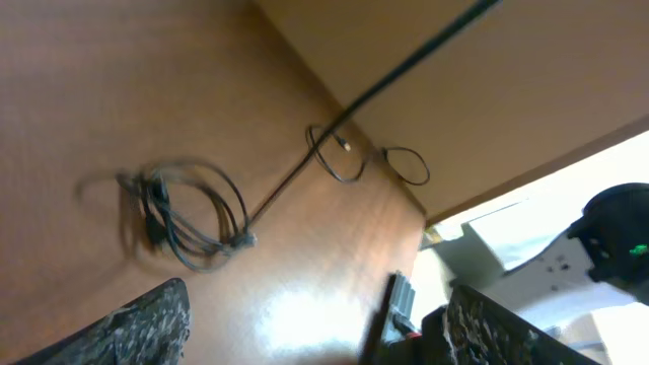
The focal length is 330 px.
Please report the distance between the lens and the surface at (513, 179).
33.2 inches
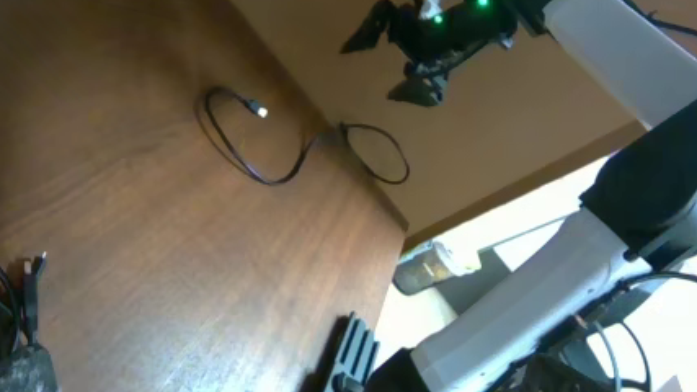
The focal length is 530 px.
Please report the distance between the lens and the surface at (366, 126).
38.0 inches
